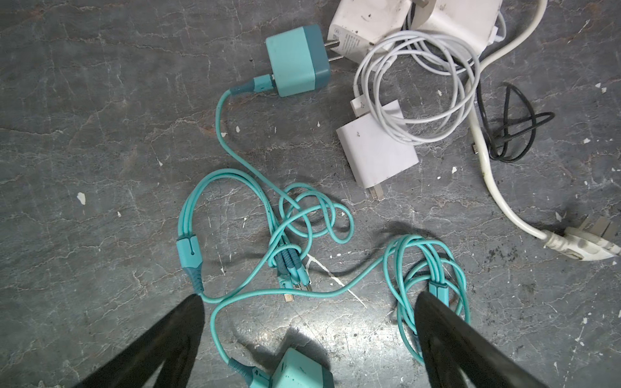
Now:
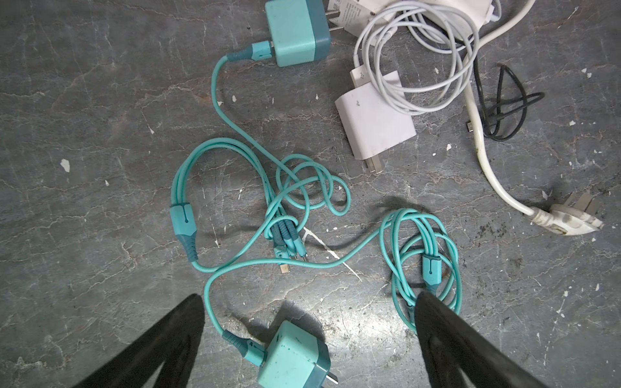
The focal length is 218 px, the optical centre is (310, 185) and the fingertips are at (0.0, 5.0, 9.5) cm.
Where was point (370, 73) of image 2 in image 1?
[369, 103]
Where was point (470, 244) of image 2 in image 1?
[479, 269]
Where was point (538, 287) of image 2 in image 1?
[554, 313]
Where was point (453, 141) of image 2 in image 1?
[458, 163]
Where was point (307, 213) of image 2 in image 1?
[310, 241]
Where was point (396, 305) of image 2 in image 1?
[402, 332]
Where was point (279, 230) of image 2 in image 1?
[282, 259]
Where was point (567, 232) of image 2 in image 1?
[583, 257]
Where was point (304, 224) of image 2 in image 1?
[307, 252]
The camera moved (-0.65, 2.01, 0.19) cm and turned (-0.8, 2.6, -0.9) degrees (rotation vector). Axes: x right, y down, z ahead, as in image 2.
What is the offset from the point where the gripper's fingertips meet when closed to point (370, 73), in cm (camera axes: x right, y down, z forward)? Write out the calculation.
Match in image 1: (369, 103)
Lens distortion: small
With the camera's turn undone = (369, 103) rotated by (0.8, -2.6, 0.9) degrees = (360, 101)
Disparity in y = 101 - 73 = 28 px
Pixels from centre = 101 - 185 = -84 px
Depth = (focal length * move down - pixels from centre * move ahead) / disparity = (218 * 2.01 - (-84) * 0.19) / 28 = (438.18 - (-15.96)) / 28 = 454.14 / 28 = 16.2 cm
Right of the camera: about 4.5 cm
Down from the camera: about -7.8 cm
From the fingertips = (right, down, depth) - fingertips = (4.5, -7.8, 16.2) - (0.0, 5.0, 9.5) = (4.5, -12.8, 6.7) cm
Between the fingers? no
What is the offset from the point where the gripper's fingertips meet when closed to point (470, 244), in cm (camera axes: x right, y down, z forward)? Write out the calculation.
Match in image 1: (479, 269)
Lens distortion: small
With the camera's turn undone = (479, 269) rotated by (0.8, -2.6, 0.9) degrees = (462, 265)
Disparity in y = 265 - 244 = 21 px
Pixels from centre = 265 - 185 = 80 px
Depth = (focal length * move down - pixels from centre * move ahead) / disparity = (218 * 2.01 - 80 * 0.19) / 21 = (438.18 - 15.2) / 21 = 422.98 / 21 = 20.1 cm
Right of the camera: about 14.9 cm
Down from the camera: about 5.1 cm
From the fingertips = (right, down, depth) - fingertips = (14.9, 5.1, 20.1) - (0.0, 5.0, 9.5) = (14.9, 0.1, 10.6) cm
Between the fingers? no
